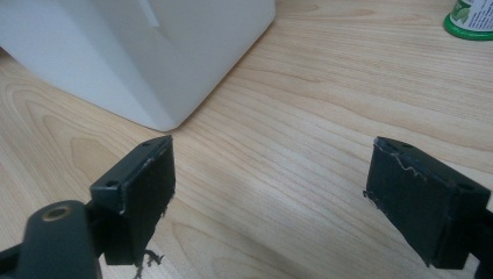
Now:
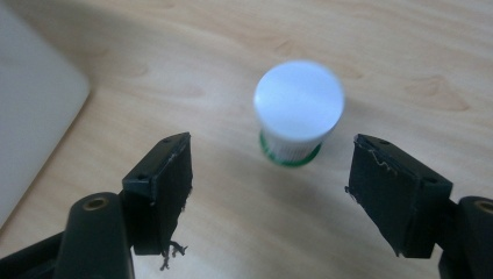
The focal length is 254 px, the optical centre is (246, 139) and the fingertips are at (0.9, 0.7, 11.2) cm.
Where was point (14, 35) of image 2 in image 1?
out of view
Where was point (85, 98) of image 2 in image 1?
[269, 22]
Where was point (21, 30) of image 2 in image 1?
out of view
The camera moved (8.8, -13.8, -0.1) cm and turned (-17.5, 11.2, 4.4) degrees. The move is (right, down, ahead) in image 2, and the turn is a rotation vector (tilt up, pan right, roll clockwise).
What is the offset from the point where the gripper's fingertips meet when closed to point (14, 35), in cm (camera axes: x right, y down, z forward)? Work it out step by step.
In image 1: out of view, so can't triangulate
Depth ≈ 12.8 cm
Right of the camera = (x − centre x) × depth / focal length = (14 − 246) × 12.8 / 254 = -11.7 cm
Down from the camera = (y − centre y) × depth / focal length = (35 − 139) × 12.8 / 254 = -5.2 cm
From the fingertips = (right, down, depth) − fingertips = (-11.7, -5.2, 12.8) − (0.9, 0.7, 11.2) = (-12.6, -5.9, 1.6) cm
Between the fingers? no
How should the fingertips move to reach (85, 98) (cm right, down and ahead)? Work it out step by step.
In image 1: (269, 22)
Lens distortion: small
Corrected for the turn = (269, 22) rotated by (17.5, -11.2, -4.4) degrees = (204, -93)
Disparity in y = -93 − 98 = -191 px
Pixels from centre = -93 − 139 = -232 px
Depth = (focal length × move down − pixels from centre × move ahead) / disparity = (254 × (-13.8) − (-232) × (-0.1)) / (-191) = (-3505.2 − 23.2) / (-191) = -3528.4 / (-191) = 18.5 cm
Right of the camera = (x − centre x) × depth / focal length = (85 − 246) × 18.5 / 254 = -11.7 cm
Down from the camera = (y − centre y) × depth / focal length = (98 − 139) × 18.5 / 254 = -3.0 cm
From the fingertips = (right, down, depth) − fingertips = (-11.7, -3.0, 18.5) − (0.9, 0.7, 11.2) = (-12.6, -3.7, 7.3) cm
Between the fingers? no
